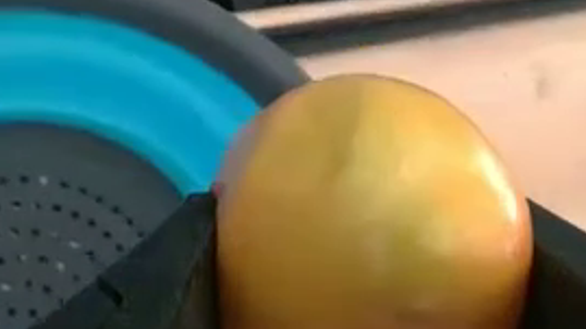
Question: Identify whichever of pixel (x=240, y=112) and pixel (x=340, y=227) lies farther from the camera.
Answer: pixel (x=240, y=112)

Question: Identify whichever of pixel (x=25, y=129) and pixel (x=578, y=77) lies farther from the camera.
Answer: pixel (x=578, y=77)

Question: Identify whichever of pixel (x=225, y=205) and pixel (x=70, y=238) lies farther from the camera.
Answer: pixel (x=70, y=238)

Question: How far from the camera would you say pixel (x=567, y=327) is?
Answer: 8.1 cm

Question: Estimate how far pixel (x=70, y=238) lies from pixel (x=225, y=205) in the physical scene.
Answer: 16.3 cm

